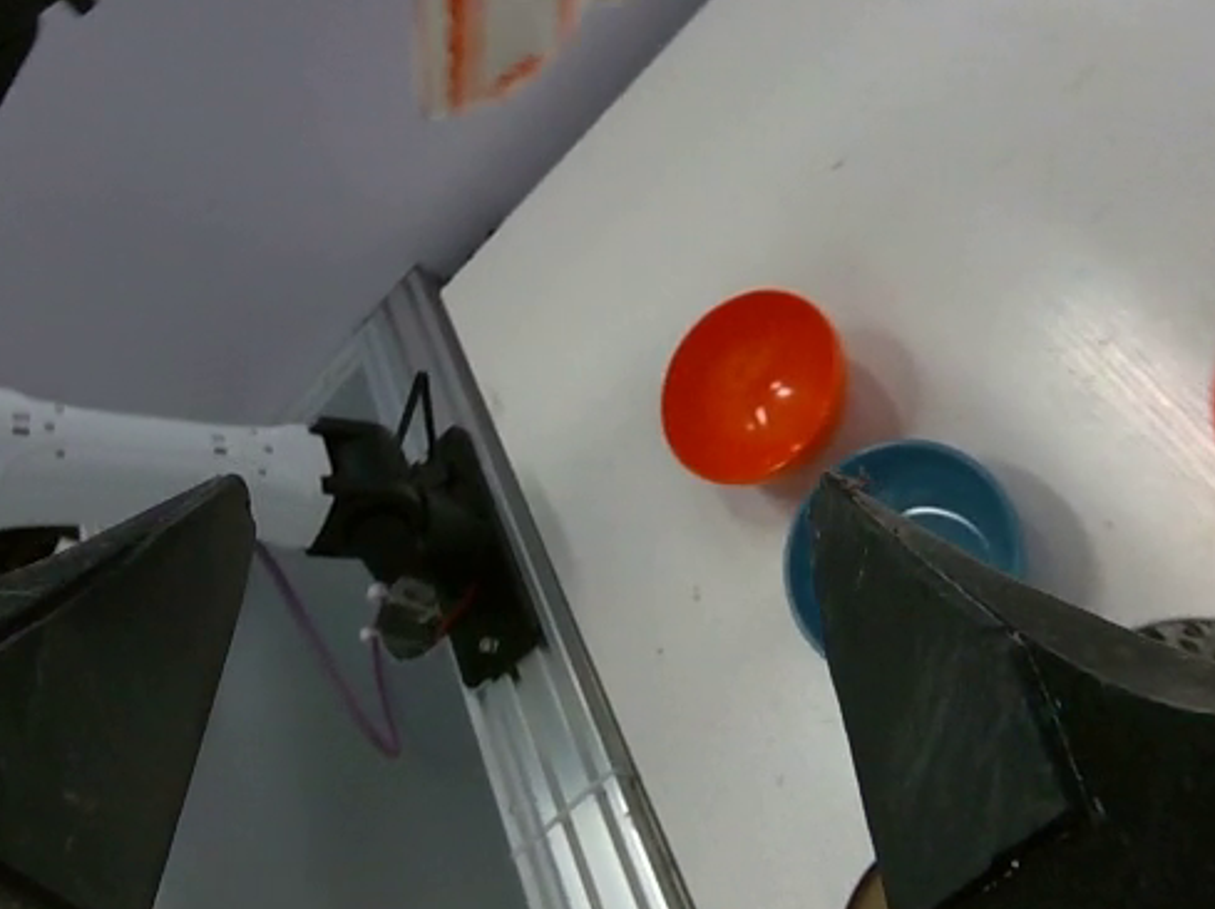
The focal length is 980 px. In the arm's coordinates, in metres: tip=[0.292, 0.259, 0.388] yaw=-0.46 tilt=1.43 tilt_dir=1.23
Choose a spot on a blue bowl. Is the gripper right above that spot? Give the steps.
Blue bowl: at (930, 483)
Going straight down, the gripper lands at: (1172, 765)
Offset right in the image: about -0.067 m
Offset up in the image: about 0.136 m
Image right, in the arm's axes = (cos(yaw), sin(yaw)) = (cos(-0.46), sin(-0.46)) = (0.896, -0.444)
Image up, in the arm's axes = (-sin(yaw), cos(yaw)) = (0.444, 0.896)
Move = offset right * image right + offset up * image up = -0.067 * (0.896, -0.444) + 0.136 * (0.444, 0.896) = (0.000, 0.152) m
Target = tip + move = (0.292, 0.259) + (0.000, 0.152) = (0.292, 0.411) m
Distance to move = sqrt(0.000^2 + 0.152^2) = 0.152 m
Lined up (within 0.02 m)? 0.152 >= 0.02, so no
